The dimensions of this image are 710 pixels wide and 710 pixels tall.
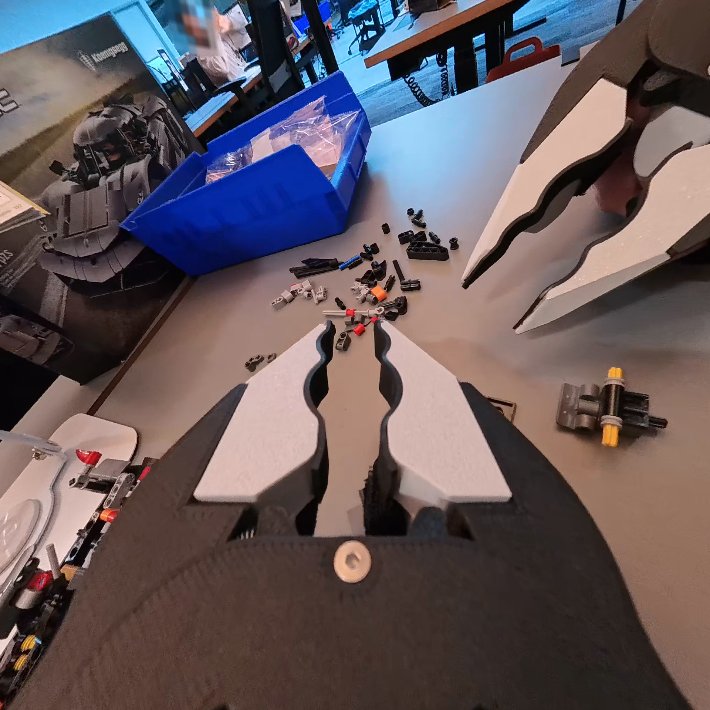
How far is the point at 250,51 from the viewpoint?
290.5cm

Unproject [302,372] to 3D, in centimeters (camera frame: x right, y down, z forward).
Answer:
(-1.7, 0.6, 9.8)

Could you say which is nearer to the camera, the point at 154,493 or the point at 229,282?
the point at 154,493

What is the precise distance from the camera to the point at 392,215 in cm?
33.0

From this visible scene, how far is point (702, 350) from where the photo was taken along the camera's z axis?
0.146 meters

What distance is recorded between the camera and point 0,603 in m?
0.172

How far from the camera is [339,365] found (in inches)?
9.28

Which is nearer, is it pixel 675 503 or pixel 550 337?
pixel 675 503

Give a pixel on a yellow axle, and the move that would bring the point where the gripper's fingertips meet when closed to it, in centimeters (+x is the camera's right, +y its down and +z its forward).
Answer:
(610, 435), offset (11.0, 5.0, -2.4)

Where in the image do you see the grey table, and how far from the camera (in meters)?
(442, 161), 0.354 meters

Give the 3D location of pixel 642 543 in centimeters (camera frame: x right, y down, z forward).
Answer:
(11.4, 7.5, 11.8)

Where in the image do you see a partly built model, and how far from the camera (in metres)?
(100, 484), 0.211 metres

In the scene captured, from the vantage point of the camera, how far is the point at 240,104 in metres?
1.890

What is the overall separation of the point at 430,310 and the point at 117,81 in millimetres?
527

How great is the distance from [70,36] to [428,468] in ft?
1.999

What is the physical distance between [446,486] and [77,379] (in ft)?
1.625

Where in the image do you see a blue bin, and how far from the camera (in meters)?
(253, 192), 0.314 meters

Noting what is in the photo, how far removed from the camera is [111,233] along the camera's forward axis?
1.253 feet

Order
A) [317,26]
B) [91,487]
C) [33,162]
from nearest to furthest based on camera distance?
[91,487] → [33,162] → [317,26]

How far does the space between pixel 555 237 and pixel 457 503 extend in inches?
9.34

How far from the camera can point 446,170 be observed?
33.8 centimetres
